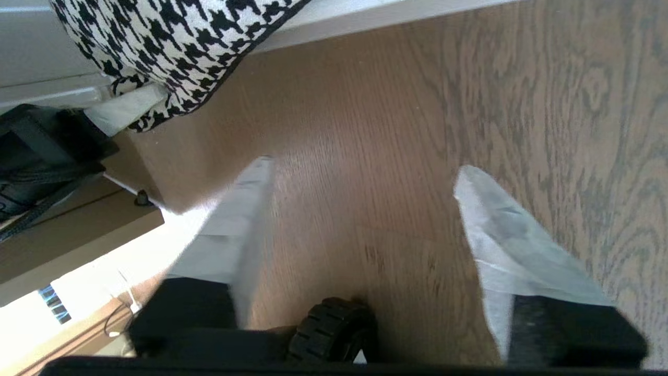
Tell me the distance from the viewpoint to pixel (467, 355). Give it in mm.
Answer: Pixel (467, 355) sits about 415 millimetres away.
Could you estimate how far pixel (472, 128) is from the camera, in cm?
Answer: Maybe 29.0 centimetres.
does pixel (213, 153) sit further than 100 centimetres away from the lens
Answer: Nope.
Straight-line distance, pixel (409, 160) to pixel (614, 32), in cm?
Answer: About 17.9 centimetres apart.
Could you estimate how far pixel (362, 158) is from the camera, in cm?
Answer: Pixel (362, 158) sits about 37.5 centimetres away.
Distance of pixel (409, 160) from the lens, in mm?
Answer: Approximately 341 millimetres.
